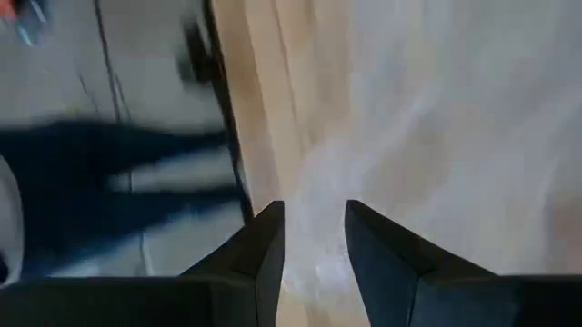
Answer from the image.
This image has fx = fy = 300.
### What distance separates the spot at pixel (x=516, y=65) from the camera? Round it.
0.21m.

### Which has the lower depth value, the spot at pixel (x=297, y=50) or the spot at pixel (x=490, y=137)?
The spot at pixel (x=490, y=137).

### I want to know how far the spot at pixel (x=380, y=102) is from the camera. Round it.
0.27m.

### Does the camera see the spot at pixel (x=410, y=75) at a greater distance than the spot at pixel (x=188, y=39)? Reply YES or NO.
NO.

### The spot at pixel (x=252, y=176) — depth? Round it.
0.37m.

### Between the spot at pixel (x=516, y=65) and the spot at pixel (x=380, y=102), how far is it? Round it.
0.10m.

